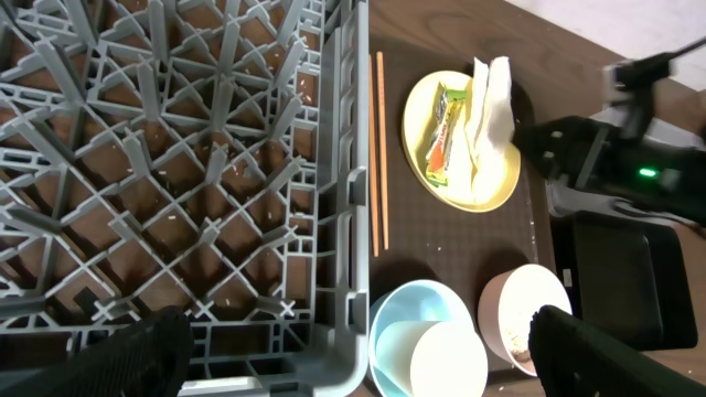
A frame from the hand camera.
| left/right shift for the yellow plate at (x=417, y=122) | 7.5 centimeters right |
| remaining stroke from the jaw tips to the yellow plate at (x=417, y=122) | 36.3 centimeters |
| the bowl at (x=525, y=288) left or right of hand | right |
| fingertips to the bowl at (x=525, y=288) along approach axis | 26.5 centimeters |
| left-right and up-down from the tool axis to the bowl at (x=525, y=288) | 20.3 centimeters right / 21.1 centimeters down |
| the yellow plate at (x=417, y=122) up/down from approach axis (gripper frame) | 3.7 centimeters down |
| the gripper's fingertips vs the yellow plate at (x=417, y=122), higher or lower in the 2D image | lower |
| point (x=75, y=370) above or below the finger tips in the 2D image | below |
